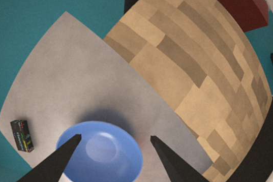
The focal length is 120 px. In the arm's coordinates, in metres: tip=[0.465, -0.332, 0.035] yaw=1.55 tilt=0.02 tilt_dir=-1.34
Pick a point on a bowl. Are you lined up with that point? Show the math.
Bowl: at (102, 157)
Where the gripper would land: (117, 116)
Offset right in the picture: about -0.035 m
Offset up in the picture: about -0.111 m
Picture right, in the arm's axes = (cos(yaw), sin(yaw)) = (cos(1.55), sin(1.55)) = (0.021, 1.000)
Picture up, in the arm's axes = (-sin(yaw), cos(yaw)) = (-1.000, 0.021)
Move = offset right * picture right + offset up * picture up = -0.035 * (0.021, 1.000) + (-0.111) * (-1.000, 0.021) = (0.110, -0.037) m
New position = tip + move = (0.465, -0.332) + (0.110, -0.037) = (0.575, -0.369) m
Distance to move = sqrt(0.110^2 + (-0.037)^2) = 0.116 m
Lined up (within 0.02 m)? 0.116 >= 0.02, so no
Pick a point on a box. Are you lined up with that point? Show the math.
Box: at (22, 135)
Where the gripper would land: (117, 116)
Offset right in the picture: about -0.268 m
Offset up in the picture: about -0.067 m
Picture right, in the arm's axes = (cos(yaw), sin(yaw)) = (cos(1.55), sin(1.55)) = (0.021, 1.000)
Picture up, in the arm's axes = (-sin(yaw), cos(yaw)) = (-1.000, 0.021)
Move = offset right * picture right + offset up * picture up = -0.268 * (0.021, 1.000) + (-0.067) * (-1.000, 0.021) = (0.061, -0.269) m
New position = tip + move = (0.465, -0.332) + (0.061, -0.269) = (0.526, -0.601) m
Distance to move = sqrt(0.061^2 + (-0.269)^2) = 0.276 m
Lined up (within 0.02 m)? 0.276 >= 0.02, so no
